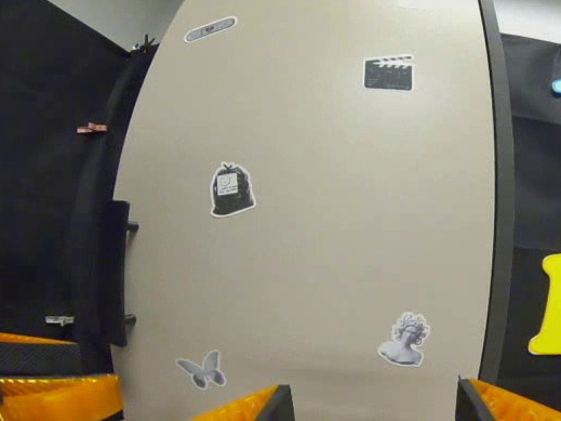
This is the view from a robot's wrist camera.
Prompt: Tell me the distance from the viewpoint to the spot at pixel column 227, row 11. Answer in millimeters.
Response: About 356 mm

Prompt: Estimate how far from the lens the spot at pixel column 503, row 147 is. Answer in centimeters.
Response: About 24.0 cm

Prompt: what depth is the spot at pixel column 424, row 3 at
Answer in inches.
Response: About 11.5 in

